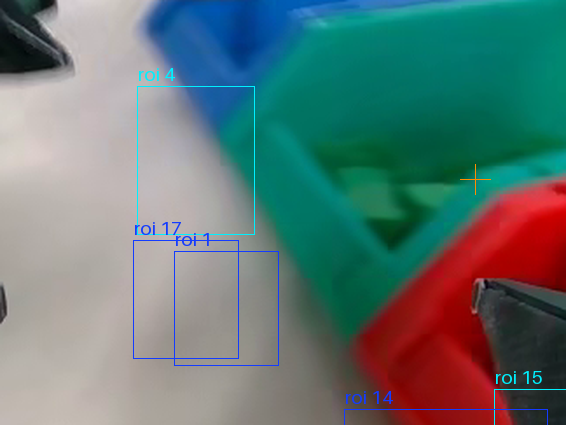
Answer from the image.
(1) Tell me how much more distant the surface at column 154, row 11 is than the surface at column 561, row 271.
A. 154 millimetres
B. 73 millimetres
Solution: A
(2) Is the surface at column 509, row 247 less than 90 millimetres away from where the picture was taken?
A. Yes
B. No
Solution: B
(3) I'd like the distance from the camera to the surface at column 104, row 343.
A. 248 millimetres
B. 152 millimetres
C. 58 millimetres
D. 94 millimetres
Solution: A
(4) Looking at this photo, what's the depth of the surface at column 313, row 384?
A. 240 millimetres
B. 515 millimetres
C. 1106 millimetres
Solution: A
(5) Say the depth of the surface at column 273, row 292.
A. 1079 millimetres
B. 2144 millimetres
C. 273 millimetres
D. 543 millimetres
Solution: C
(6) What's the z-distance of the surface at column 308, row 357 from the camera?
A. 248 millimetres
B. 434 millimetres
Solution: A
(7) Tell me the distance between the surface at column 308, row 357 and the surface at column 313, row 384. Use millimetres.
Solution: 11 millimetres.
